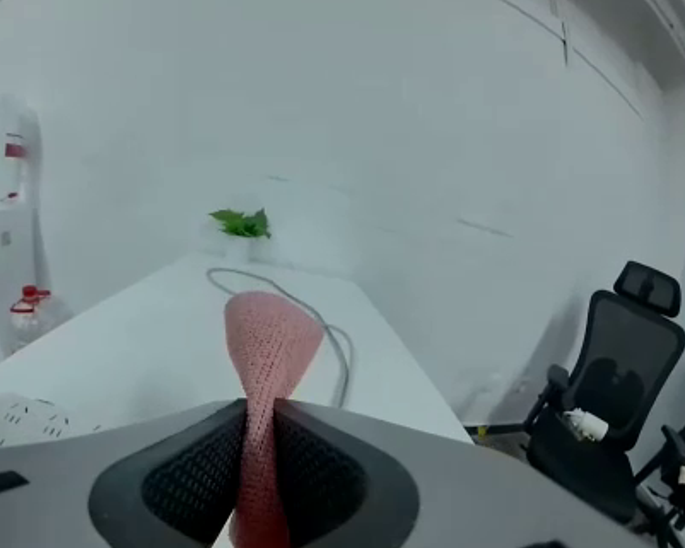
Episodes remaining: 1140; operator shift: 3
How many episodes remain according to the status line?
There are 1140 episodes remaining.
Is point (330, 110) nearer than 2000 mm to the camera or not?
yep
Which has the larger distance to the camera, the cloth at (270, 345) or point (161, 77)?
point (161, 77)
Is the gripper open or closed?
Closed on a pink fabric item.
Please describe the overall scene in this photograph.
A gripper holds a pink, textured piece of fabric above a white table on which a grey cable lies. A green plant in a white pot stands near the far end of the table, against a pale wall. A black office chair with a white object on its seat is to the right, and a clear bottle with a red cap is to the left.
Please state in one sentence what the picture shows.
The picture shows a gripper holding a pink fabric item over a white table, with a potted plant and a black office chair in the background.
